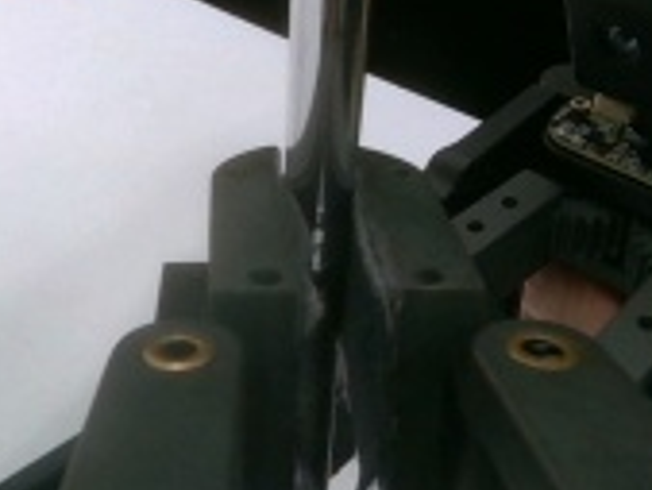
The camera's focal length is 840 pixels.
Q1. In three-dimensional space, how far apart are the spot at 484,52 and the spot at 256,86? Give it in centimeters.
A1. 59.7 cm

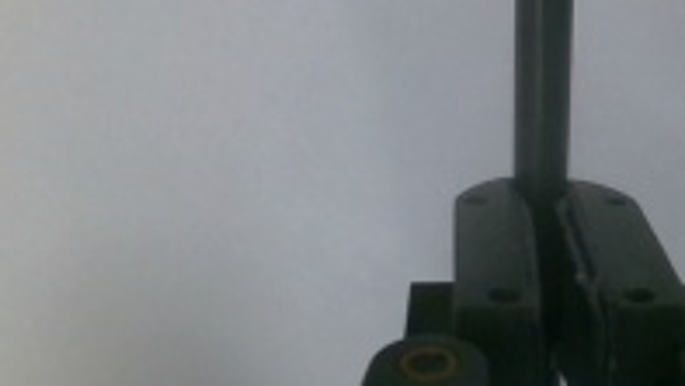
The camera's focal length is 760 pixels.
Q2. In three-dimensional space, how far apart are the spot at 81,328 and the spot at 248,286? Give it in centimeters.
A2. 3.7 cm

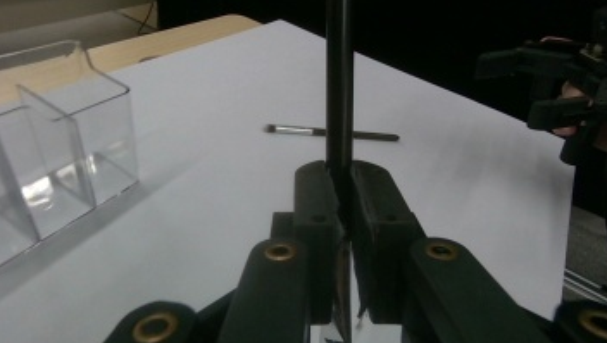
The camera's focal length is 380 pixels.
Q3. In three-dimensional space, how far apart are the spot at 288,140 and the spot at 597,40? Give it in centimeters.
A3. 29.2 cm

